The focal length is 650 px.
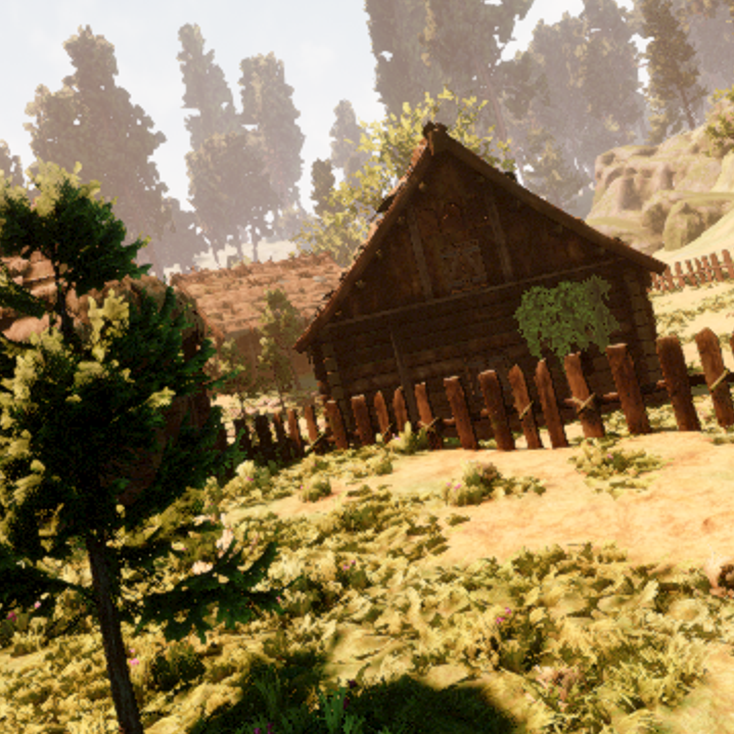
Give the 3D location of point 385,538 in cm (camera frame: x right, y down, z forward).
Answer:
(17, 174, 705)

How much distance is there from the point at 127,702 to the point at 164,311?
2.25m

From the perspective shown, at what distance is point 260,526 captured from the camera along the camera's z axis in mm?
8244

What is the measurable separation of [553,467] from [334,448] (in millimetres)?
5177

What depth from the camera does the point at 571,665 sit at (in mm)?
4248

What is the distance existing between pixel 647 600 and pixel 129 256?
4.05 metres

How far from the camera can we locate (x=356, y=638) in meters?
5.15

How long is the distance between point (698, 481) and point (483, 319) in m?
10.1

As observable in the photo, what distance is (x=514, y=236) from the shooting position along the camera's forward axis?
16780mm

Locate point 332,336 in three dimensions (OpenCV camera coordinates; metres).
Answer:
(-0.93, -0.85, 16.65)

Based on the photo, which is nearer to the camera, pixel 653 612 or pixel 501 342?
pixel 653 612

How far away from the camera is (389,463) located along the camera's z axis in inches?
390

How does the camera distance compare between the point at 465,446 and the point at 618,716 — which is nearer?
the point at 618,716

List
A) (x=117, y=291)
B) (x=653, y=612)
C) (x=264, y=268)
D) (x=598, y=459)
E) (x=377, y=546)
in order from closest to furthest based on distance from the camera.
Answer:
(x=653, y=612) < (x=377, y=546) < (x=598, y=459) < (x=117, y=291) < (x=264, y=268)

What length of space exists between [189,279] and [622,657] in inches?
1566

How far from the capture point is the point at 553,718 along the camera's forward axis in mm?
3824

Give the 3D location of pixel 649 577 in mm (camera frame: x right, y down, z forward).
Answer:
(2025, 1489, 5050)

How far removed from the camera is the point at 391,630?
516cm

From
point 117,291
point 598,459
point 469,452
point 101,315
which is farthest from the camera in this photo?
point 117,291

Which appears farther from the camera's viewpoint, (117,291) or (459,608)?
(117,291)

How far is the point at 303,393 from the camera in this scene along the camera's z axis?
1516 inches

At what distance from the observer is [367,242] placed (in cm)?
1687

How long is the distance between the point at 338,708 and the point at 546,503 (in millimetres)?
3856
